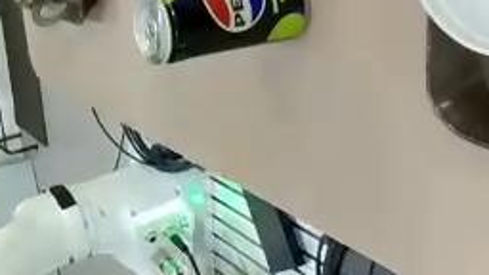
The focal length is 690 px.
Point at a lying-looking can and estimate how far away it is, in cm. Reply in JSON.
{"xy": [193, 20], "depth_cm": 43.6}
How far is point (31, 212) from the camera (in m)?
0.96
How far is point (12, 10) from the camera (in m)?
3.89
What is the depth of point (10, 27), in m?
3.94
